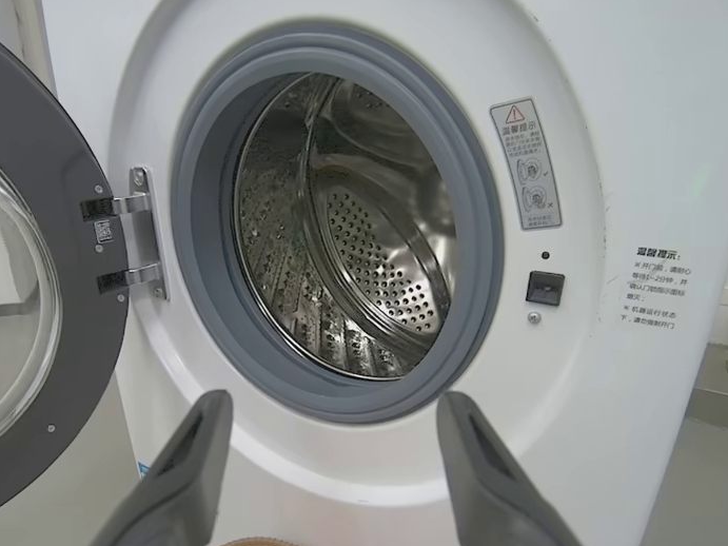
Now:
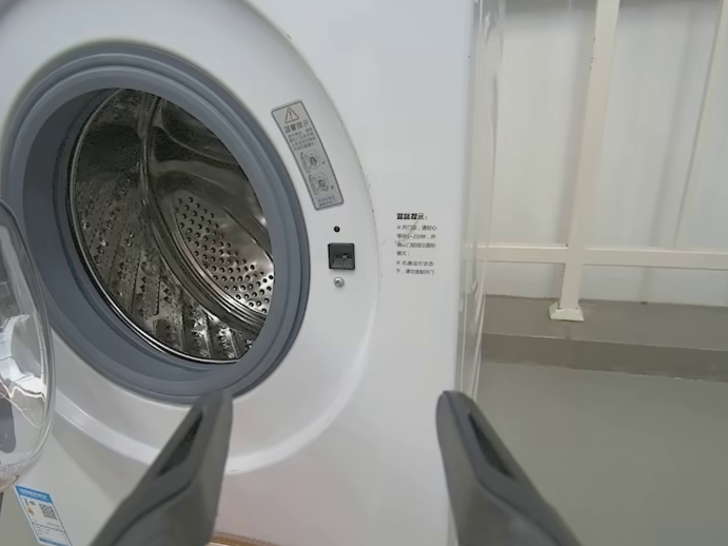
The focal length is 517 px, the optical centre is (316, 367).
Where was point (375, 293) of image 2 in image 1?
[583, 338]
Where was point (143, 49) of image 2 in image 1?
[351, 29]
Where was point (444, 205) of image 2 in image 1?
[706, 245]
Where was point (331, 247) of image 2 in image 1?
[533, 275]
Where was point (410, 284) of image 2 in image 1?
[637, 334]
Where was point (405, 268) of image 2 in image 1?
[634, 315]
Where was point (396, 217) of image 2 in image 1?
[637, 252]
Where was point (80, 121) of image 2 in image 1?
[260, 106]
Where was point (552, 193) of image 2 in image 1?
out of view
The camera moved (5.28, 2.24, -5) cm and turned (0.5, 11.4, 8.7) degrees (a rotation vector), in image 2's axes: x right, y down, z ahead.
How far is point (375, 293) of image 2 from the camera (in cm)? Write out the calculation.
Same point in image 1: (583, 338)
Lens distortion: small
With the camera's turn undone = (583, 338) rotated by (-0.5, -11.4, -8.7) degrees = (457, 315)
Shift in x = 457 − 375 = 82 px
Pixels from centre = 457 − 316 = 141 px
Depth = (focal length × move right − pixels from centre × move ahead) ÷ shift = (517 × 5.28 − 141 × (-5)) ÷ 82 = (2729.76 − (-705)) ÷ 82 = 3434.76 ÷ 82 = 41.9 cm
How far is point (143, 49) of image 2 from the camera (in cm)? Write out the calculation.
Same point in image 1: (351, 29)
Lens distortion: small
With the camera's turn undone = (351, 29) rotated by (-0.5, -11.4, -8.7) degrees = (196, 36)
Shift in x = 196 − 143 = 53 px
Pixels from centre = 196 − 316 = -120 px
Depth = (focal length × move right − pixels from centre × move ahead) ÷ shift = (517 × 5.28 − (-120) × (-5)) ÷ 53 = (2729.76 − 600) ÷ 53 = 2129.76 ÷ 53 = 40.2 cm
